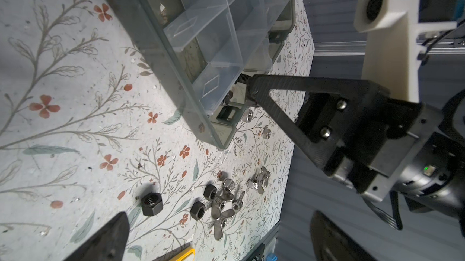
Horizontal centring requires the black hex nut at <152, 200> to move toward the right.
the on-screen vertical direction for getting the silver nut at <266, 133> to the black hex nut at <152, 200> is down
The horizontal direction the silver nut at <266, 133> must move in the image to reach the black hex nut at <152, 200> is left.
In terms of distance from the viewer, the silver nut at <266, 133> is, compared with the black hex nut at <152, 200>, farther.
